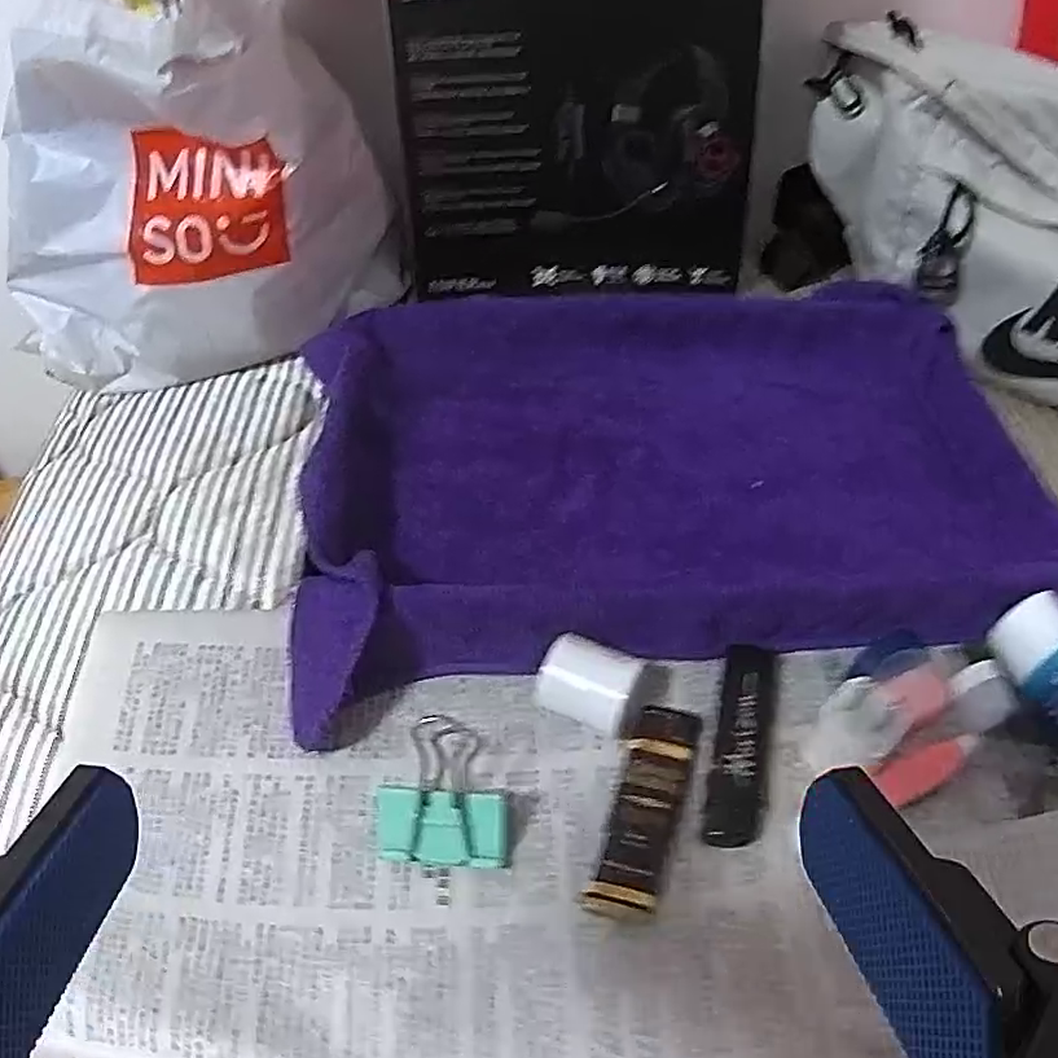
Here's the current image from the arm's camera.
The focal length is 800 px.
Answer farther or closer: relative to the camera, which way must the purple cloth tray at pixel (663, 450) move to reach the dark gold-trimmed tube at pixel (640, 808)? closer
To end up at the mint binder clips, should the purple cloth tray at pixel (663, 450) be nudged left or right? left
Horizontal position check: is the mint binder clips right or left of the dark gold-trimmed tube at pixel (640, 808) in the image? left
